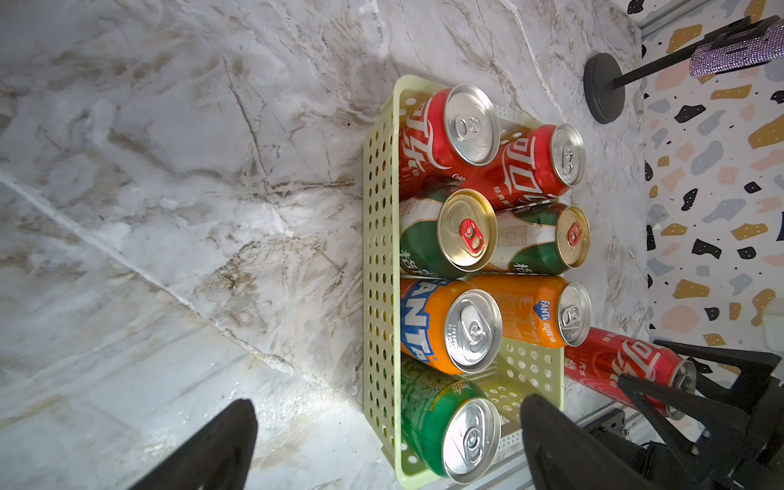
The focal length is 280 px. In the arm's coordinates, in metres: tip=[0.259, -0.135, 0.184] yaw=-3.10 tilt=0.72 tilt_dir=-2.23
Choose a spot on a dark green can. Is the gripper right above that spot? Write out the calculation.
Dark green can: at (450, 429)
Where the gripper would land: (293, 327)
Error right in the picture: about 0.079 m
Error up in the picture: about -0.051 m
Picture right, in the arm's axes = (cos(yaw), sin(yaw)) = (cos(-3.10), sin(-3.10)) = (-0.999, -0.042)
Picture up, in the arm's axes = (-sin(yaw), cos(yaw)) = (0.042, -0.999)
Move = error right * picture right + error up * picture up = 0.079 * (-0.999, -0.042) + (-0.051) * (0.042, -0.999) = (-0.081, 0.048) m
Goal = tip + move = (0.259, -0.135) + (-0.081, 0.048) = (0.178, -0.087) m
Distance to move = sqrt((-0.081)^2 + 0.048^2) = 0.094 m
Lined up (within 0.02 m)? 0.094 >= 0.02, so no
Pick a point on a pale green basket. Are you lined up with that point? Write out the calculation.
Pale green basket: at (526, 370)
Where the gripper would land: (293, 327)
Error right in the picture: about 0.260 m
Error up in the picture: about -0.065 m
Picture right, in the arm's axes = (cos(yaw), sin(yaw)) = (cos(-3.10), sin(-3.10)) = (-0.999, -0.042)
Picture up, in the arm's axes = (-sin(yaw), cos(yaw)) = (0.042, -0.999)
Move = error right * picture right + error up * picture up = 0.260 * (-0.999, -0.042) + (-0.065) * (0.042, -0.999) = (-0.262, 0.054) m
Goal = tip + move = (0.259, -0.135) + (-0.262, 0.054) = (-0.003, -0.081) m
Distance to move = sqrt((-0.262)^2 + 0.054^2) = 0.268 m
Lined up (within 0.02 m)? 0.268 >= 0.02, so no
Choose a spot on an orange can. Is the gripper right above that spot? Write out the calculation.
Orange can: at (545, 305)
Where the gripper would land: (293, 327)
Error right in the picture: about 0.198 m
Error up in the picture: about 0.017 m
Picture right, in the arm's axes = (cos(yaw), sin(yaw)) = (cos(-3.10), sin(-3.10)) = (-0.999, -0.042)
Picture up, in the arm's axes = (-sin(yaw), cos(yaw)) = (0.042, -0.999)
Move = error right * picture right + error up * picture up = 0.198 * (-0.999, -0.042) + 0.017 * (0.042, -0.999) = (-0.197, -0.025) m
Goal = tip + move = (0.259, -0.135) + (-0.197, -0.025) = (0.062, -0.160) m
Distance to move = sqrt((-0.197)^2 + (-0.025)^2) = 0.199 m
Lined up (within 0.02 m)? 0.199 >= 0.02, so no
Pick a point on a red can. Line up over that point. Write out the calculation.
Red can: at (537, 165)
Where the gripper would land: (293, 327)
Error right in the picture: about 0.184 m
Error up in the picture: about 0.131 m
Picture right, in the arm's axes = (cos(yaw), sin(yaw)) = (cos(-3.10), sin(-3.10)) = (-0.999, -0.042)
Picture up, in the arm's axes = (-sin(yaw), cos(yaw)) = (0.042, -0.999)
Move = error right * picture right + error up * picture up = 0.184 * (-0.999, -0.042) + 0.131 * (0.042, -0.999) = (-0.178, -0.139) m
Goal = tip + move = (0.259, -0.135) + (-0.178, -0.139) = (0.081, -0.274) m
Distance to move = sqrt((-0.178)^2 + (-0.139)^2) = 0.226 m
Already lined up (within 0.02 m)? 0.226 >= 0.02, so no
